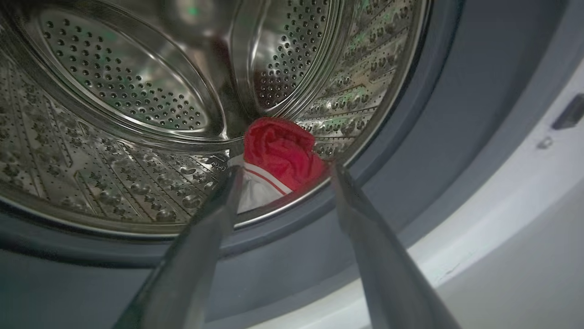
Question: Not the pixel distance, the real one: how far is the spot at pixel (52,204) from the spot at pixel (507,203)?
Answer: I get 36.7 cm.

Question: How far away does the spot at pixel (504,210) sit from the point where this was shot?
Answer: Approximately 18.1 cm.

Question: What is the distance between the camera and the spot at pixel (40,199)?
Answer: The depth is 16.6 cm.

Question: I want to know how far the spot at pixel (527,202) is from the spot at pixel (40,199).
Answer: I get 38.8 cm.

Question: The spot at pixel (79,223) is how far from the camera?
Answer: Roughly 17.5 cm.

